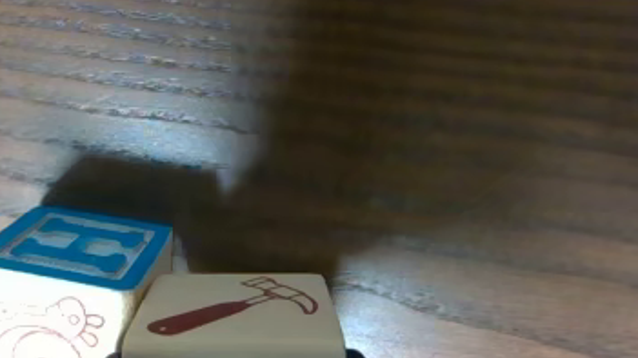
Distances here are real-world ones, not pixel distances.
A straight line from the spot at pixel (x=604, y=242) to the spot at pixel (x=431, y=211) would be 31 millimeters long.
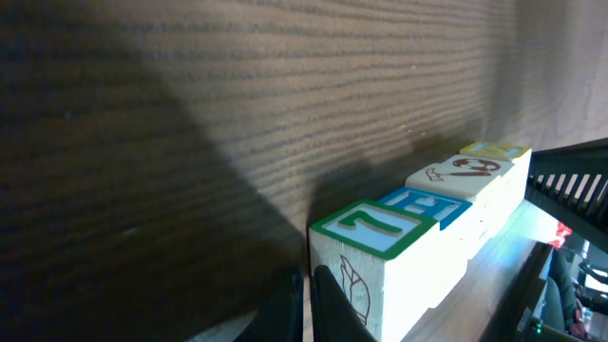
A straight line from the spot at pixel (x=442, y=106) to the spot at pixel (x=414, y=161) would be 34 millimeters long.
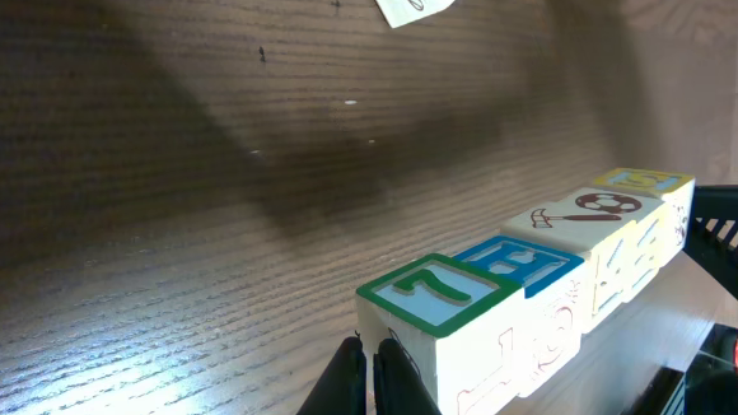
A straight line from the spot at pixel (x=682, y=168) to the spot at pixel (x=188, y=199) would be 578 millimeters long.
